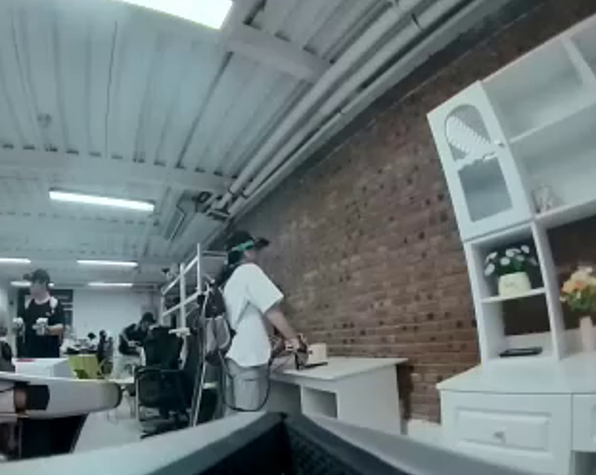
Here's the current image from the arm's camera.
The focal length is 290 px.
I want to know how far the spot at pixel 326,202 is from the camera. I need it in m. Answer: The distance from the camera to the spot at pixel 326,202 is 2.414 m.
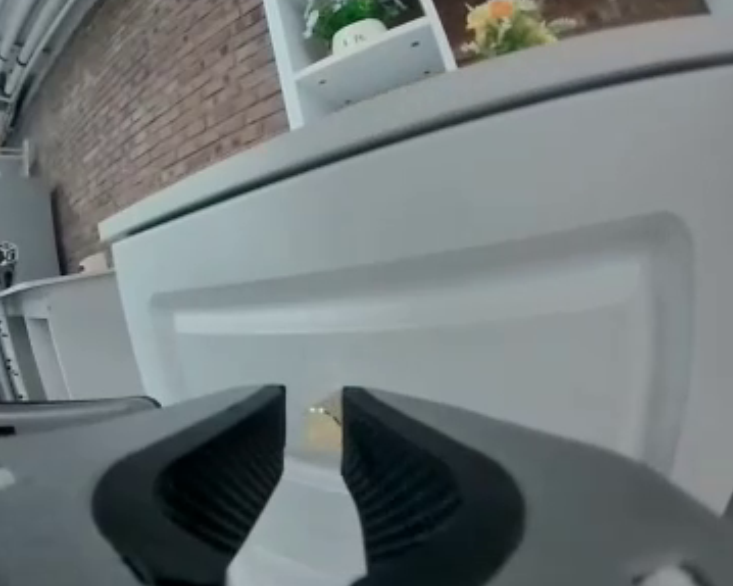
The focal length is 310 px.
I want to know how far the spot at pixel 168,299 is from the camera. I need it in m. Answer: The distance from the camera to the spot at pixel 168,299 is 0.177 m.
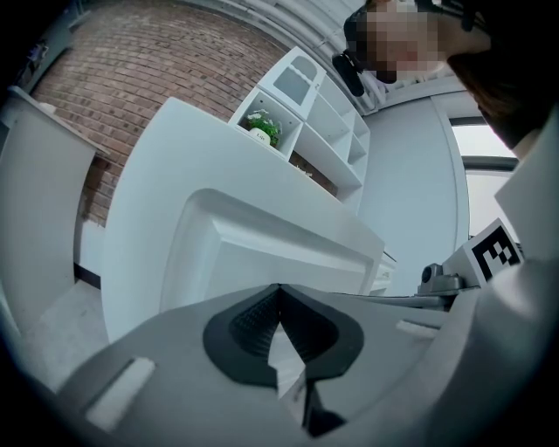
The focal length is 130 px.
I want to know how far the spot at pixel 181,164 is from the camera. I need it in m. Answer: The distance from the camera to the spot at pixel 181,164 is 0.075 m.
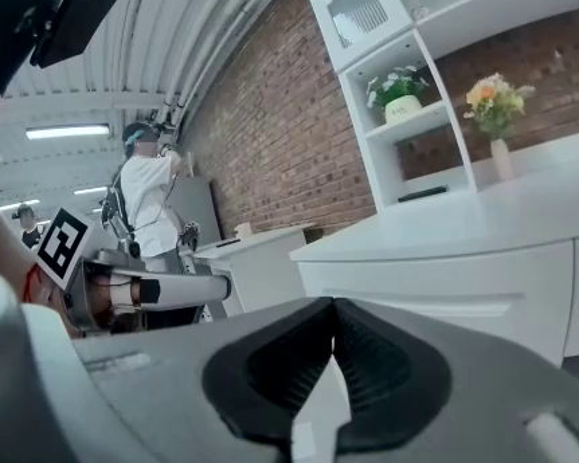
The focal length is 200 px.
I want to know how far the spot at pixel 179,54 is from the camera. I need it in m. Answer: The distance from the camera to the spot at pixel 179,54 is 1.731 m.
